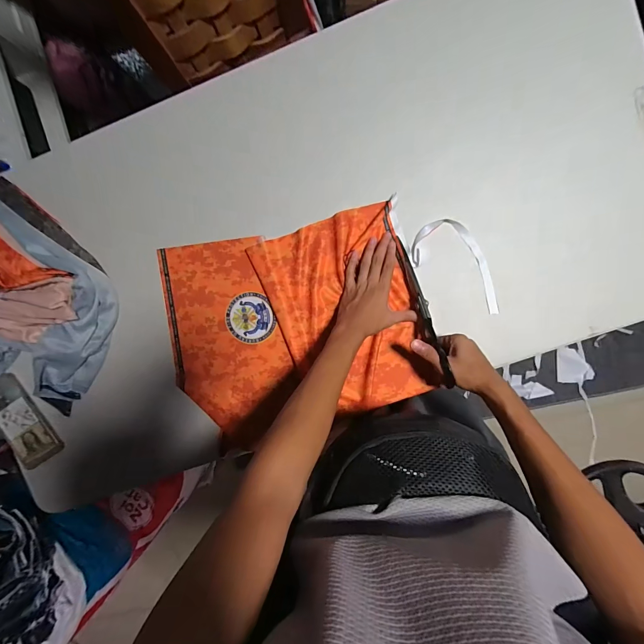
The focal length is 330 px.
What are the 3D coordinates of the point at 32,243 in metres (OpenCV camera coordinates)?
(-0.463, -0.126, 0.526)

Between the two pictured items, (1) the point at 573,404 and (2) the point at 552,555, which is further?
(1) the point at 573,404

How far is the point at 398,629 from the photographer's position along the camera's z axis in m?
0.196

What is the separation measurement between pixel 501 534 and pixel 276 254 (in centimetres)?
45.6

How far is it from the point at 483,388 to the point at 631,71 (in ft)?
1.731

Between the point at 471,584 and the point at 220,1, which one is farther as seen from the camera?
the point at 220,1

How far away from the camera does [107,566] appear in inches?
30.25

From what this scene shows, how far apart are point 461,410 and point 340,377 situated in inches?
11.14

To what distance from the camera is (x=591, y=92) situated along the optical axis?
526 millimetres

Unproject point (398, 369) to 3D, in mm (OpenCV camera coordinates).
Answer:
(129, 80, 551)

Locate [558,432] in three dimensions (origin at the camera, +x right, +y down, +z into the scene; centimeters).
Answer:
(93.2, 43.5, 129.4)

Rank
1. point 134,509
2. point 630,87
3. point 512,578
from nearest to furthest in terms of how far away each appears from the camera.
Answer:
point 512,578 < point 630,87 < point 134,509

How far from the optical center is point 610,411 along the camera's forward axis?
1321 millimetres

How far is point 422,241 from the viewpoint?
1.733 feet

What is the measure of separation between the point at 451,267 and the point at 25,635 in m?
1.024

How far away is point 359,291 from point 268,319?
0.163 m

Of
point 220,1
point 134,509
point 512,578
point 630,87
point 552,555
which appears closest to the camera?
point 512,578

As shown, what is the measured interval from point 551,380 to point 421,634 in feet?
4.428

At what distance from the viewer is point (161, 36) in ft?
2.223

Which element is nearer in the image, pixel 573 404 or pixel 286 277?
pixel 286 277

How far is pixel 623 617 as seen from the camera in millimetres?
267

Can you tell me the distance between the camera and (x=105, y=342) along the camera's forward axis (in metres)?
0.577

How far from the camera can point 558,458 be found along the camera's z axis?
1.148 ft
